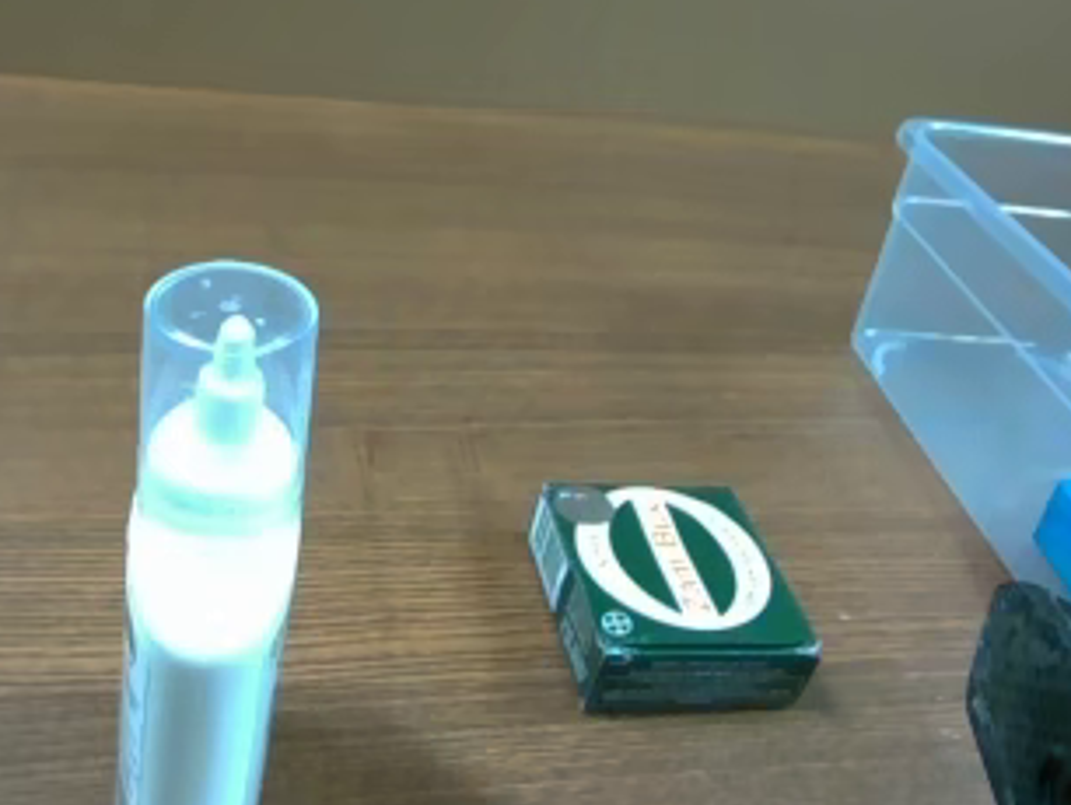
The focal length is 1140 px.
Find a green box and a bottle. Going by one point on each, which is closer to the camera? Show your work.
Green box: pixel (684, 624), depth ≈ 30.1 cm
Bottle: pixel (232, 498), depth ≈ 17.9 cm
Comparison: 17.9 < 30.1
Closer: bottle
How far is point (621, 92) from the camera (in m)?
0.659
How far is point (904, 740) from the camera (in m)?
0.312
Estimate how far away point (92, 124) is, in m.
0.557
